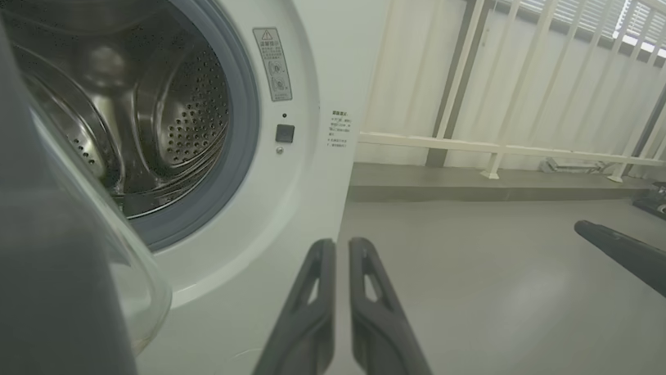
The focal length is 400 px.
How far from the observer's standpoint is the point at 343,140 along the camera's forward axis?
48.3 centimetres

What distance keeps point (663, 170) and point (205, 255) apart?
7.126 feet

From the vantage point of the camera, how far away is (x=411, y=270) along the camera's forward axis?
105.6 centimetres

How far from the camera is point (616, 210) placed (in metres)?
1.63

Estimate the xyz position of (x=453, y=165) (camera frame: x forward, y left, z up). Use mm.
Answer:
(1607, -488, 86)

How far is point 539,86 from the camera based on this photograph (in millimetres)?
1438

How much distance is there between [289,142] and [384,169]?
3.817 feet

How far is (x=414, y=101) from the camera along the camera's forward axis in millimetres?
1497

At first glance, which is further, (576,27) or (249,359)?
(576,27)

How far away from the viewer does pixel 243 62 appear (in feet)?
1.36

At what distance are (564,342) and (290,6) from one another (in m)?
0.91

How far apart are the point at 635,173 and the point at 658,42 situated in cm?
58.0

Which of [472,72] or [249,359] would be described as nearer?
[249,359]

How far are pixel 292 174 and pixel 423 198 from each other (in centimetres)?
109.0

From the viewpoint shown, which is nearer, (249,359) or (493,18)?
(249,359)

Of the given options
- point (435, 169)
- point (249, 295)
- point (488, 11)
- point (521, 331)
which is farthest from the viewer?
point (435, 169)

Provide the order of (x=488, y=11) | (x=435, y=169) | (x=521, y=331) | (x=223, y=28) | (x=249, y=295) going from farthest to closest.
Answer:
1. (x=435, y=169)
2. (x=488, y=11)
3. (x=521, y=331)
4. (x=249, y=295)
5. (x=223, y=28)

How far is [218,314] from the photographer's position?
523 millimetres

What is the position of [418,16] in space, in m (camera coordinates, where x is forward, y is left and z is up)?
(1.373, -0.298, 0.592)

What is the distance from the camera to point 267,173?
1.579ft

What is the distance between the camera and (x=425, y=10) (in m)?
1.37

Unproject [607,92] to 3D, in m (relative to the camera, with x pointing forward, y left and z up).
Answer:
(1.554, -1.109, 0.384)

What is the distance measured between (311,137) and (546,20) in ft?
4.07
